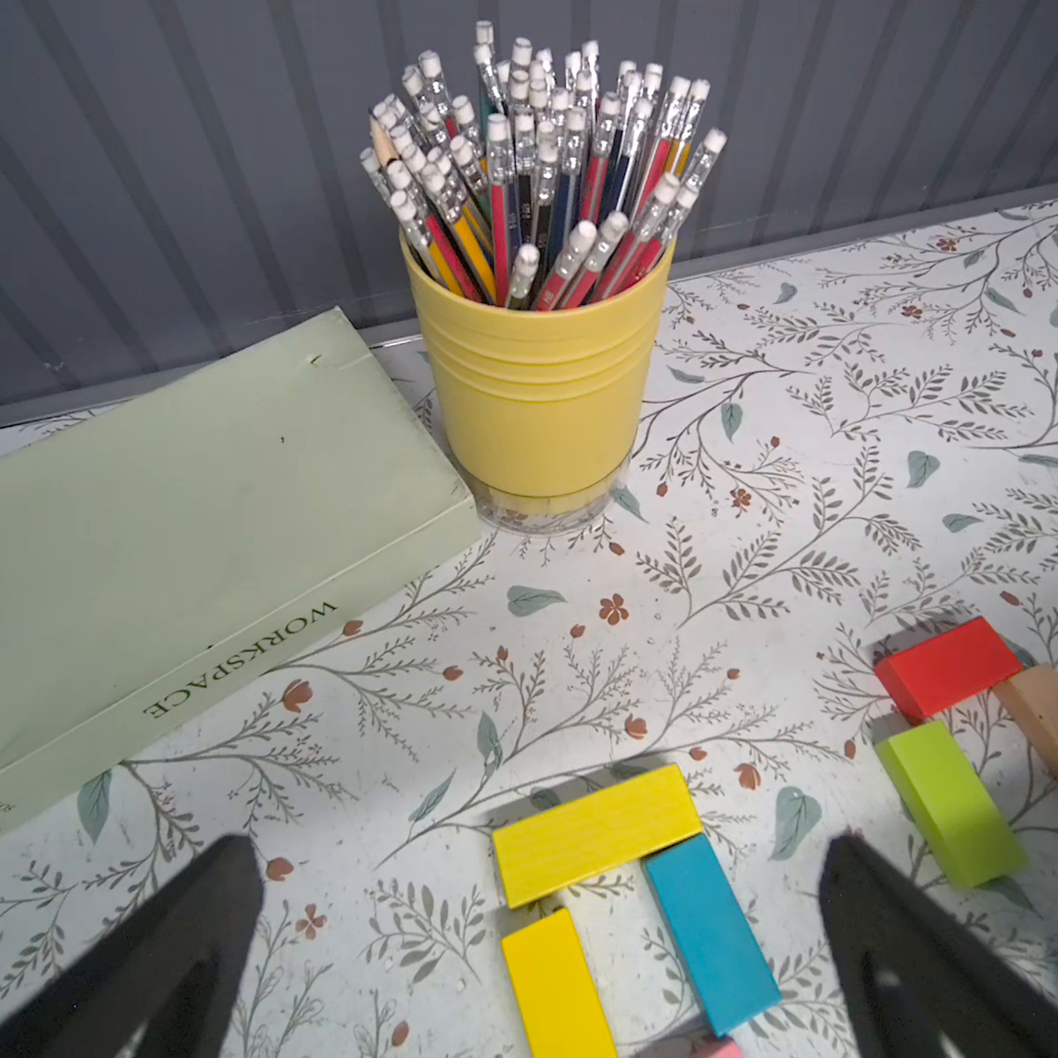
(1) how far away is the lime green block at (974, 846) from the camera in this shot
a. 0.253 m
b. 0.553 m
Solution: a
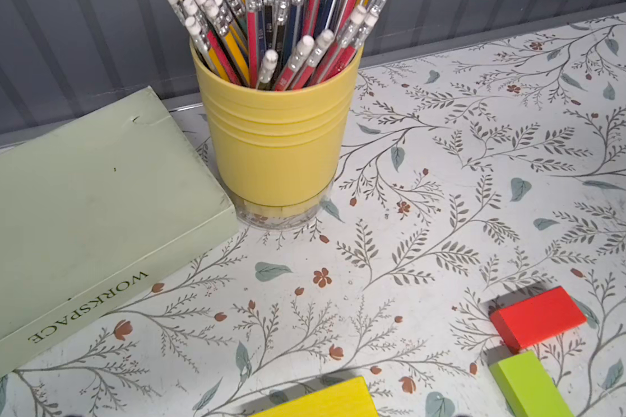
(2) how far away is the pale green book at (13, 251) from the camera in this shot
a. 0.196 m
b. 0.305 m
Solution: b
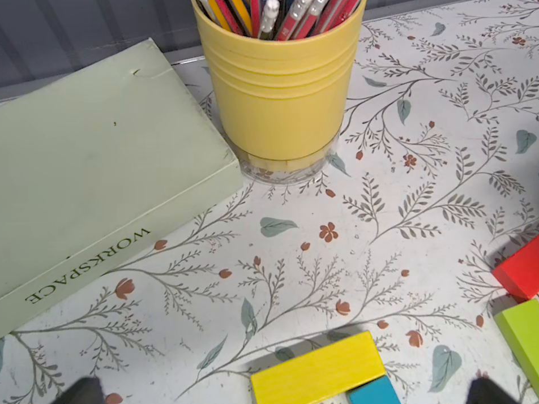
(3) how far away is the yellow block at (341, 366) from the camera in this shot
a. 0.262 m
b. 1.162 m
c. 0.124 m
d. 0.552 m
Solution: a
